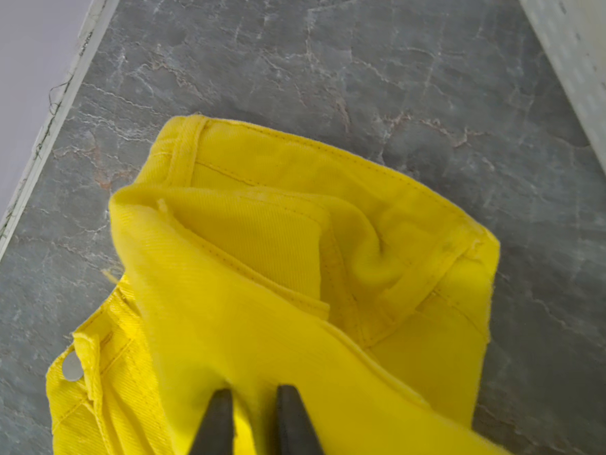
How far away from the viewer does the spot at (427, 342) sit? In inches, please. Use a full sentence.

Seen from the camera, the spot at (427, 342) lies at a depth of 6.3 inches.

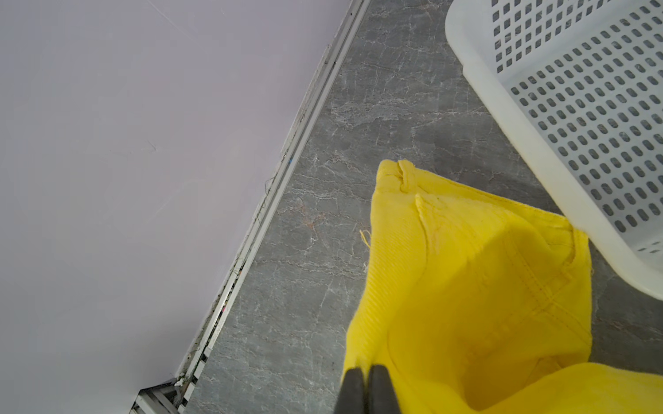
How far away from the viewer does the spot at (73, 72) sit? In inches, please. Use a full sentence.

Seen from the camera, the spot at (73, 72) lies at a depth of 10.7 inches.

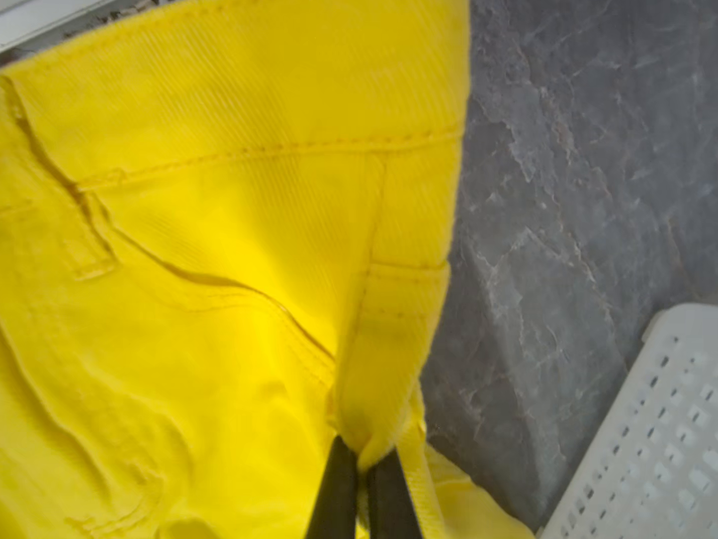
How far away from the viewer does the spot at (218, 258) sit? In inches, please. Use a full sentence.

Seen from the camera, the spot at (218, 258) lies at a depth of 4.6 inches.

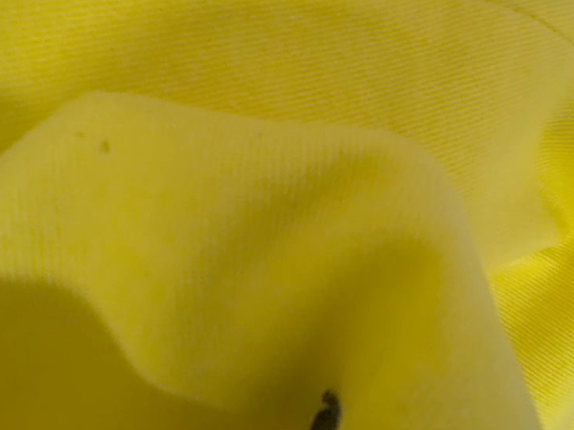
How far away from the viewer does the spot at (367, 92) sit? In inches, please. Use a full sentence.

Seen from the camera, the spot at (367, 92) lies at a depth of 4.3 inches.

